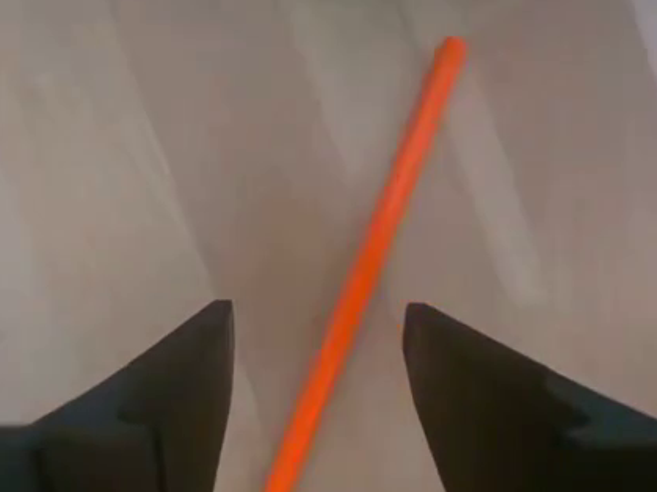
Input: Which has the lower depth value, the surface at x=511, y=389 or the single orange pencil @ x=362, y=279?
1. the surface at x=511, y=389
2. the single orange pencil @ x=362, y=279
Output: 1
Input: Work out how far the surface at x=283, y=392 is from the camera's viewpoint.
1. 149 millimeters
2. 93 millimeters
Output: 1
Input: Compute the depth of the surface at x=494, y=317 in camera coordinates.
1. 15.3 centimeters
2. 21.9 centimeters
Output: 1
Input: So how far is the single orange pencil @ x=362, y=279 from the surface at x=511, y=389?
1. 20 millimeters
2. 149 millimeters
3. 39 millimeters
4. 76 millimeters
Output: 4
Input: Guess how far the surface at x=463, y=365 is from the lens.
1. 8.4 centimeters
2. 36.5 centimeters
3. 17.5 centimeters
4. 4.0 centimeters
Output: 1
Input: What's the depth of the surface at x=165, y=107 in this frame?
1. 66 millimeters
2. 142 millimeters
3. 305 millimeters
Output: 2
